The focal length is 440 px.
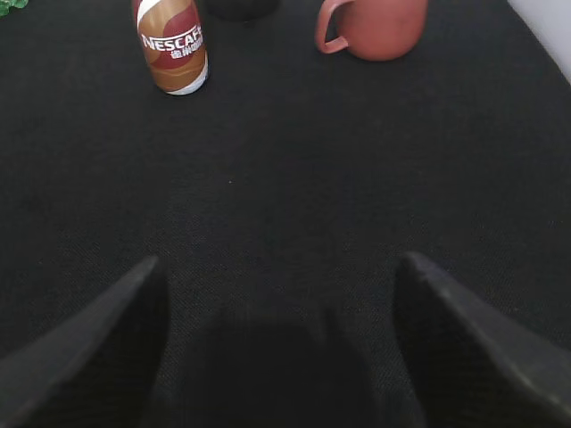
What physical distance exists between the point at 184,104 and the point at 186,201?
0.315ft

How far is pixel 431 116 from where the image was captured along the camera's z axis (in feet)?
1.022

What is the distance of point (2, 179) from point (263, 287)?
0.194 metres

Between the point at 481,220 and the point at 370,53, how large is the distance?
0.159 metres

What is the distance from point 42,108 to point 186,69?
4.87 inches

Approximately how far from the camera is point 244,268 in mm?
241

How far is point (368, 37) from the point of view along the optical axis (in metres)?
0.331

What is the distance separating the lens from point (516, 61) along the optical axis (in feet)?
1.138

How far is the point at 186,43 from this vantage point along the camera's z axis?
0.292m

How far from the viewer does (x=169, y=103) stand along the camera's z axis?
33.5cm

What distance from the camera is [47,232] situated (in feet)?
0.859

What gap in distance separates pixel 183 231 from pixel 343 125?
13.5 centimetres

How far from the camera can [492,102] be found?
317 millimetres

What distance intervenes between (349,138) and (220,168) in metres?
0.090

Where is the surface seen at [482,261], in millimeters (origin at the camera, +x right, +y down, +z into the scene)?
(105, 34, 237)

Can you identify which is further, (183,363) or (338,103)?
(338,103)

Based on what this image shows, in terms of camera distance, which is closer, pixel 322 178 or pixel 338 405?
pixel 338 405

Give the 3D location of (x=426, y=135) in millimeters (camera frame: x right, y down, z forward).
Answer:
(95, -42, 299)

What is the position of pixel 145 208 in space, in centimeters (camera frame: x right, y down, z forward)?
(-8.7, 0.6, 27.0)

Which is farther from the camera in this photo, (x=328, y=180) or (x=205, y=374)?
(x=328, y=180)

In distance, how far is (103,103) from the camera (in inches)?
13.29
